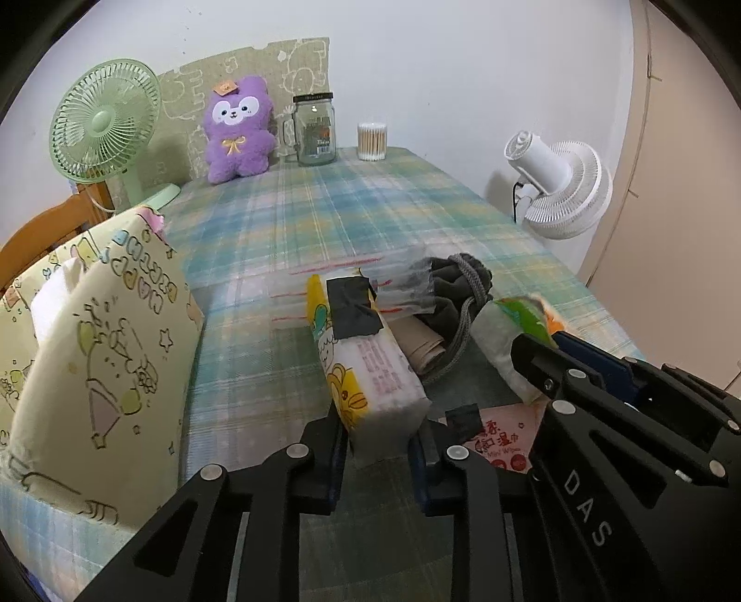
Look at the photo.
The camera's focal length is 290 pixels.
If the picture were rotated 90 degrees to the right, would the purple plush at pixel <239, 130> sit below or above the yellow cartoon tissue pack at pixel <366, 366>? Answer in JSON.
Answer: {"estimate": "above"}
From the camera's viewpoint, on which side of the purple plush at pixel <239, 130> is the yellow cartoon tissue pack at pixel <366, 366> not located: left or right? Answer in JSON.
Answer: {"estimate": "left"}
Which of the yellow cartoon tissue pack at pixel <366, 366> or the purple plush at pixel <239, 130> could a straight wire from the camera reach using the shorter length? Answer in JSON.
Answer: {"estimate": "the yellow cartoon tissue pack"}
